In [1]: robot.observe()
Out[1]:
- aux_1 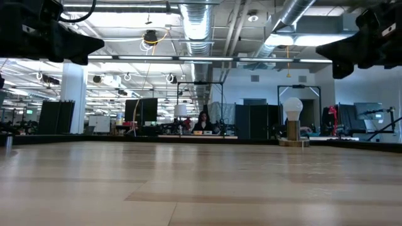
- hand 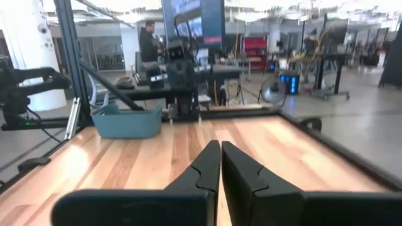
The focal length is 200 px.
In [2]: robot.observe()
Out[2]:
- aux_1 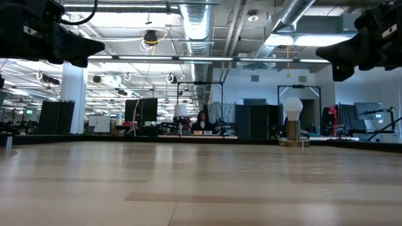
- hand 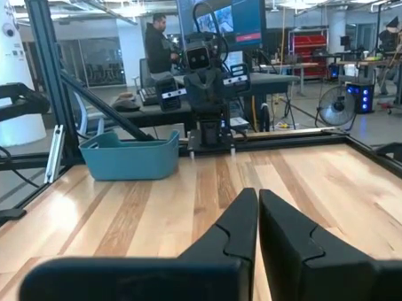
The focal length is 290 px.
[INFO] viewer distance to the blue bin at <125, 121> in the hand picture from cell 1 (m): 0.6
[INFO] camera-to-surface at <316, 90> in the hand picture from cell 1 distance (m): 4.2
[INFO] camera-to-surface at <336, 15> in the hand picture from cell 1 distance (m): 4.3
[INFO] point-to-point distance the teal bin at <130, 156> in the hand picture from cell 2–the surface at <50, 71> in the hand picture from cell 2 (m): 0.3
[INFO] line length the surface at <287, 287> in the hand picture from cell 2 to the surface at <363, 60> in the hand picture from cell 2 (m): 4.5
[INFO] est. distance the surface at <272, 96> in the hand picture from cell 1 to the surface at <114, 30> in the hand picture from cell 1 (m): 3.3
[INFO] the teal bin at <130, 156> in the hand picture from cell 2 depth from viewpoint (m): 0.6
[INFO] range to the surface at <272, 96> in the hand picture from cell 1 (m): 3.6
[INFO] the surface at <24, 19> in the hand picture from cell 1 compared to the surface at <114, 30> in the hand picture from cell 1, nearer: surface at <24, 19> in the hand picture from cell 1
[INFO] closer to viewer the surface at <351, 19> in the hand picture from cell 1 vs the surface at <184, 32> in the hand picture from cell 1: surface at <184, 32> in the hand picture from cell 1
